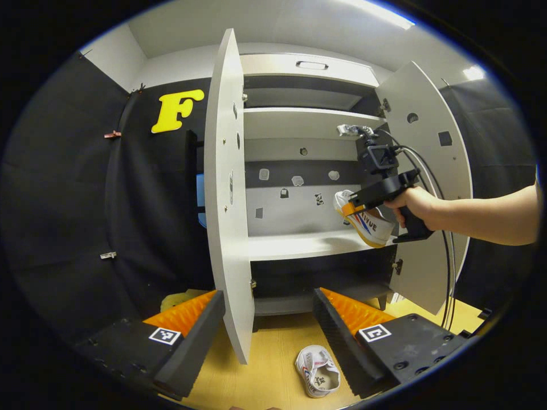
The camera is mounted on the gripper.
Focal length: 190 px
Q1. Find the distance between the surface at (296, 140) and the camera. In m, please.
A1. 0.72 m.

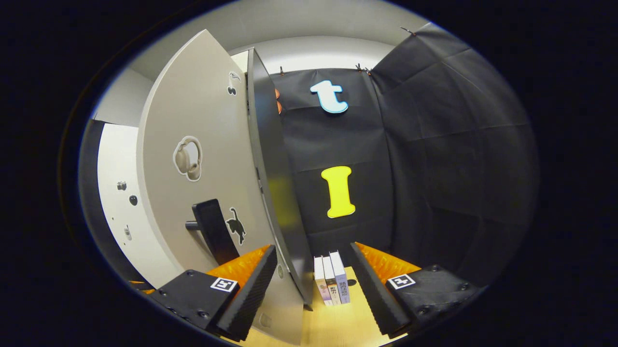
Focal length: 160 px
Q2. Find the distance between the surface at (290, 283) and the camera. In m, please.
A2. 0.31 m.

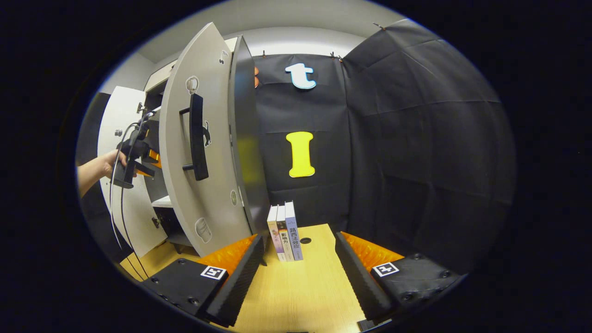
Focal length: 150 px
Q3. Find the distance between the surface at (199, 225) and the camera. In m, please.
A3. 0.19 m.

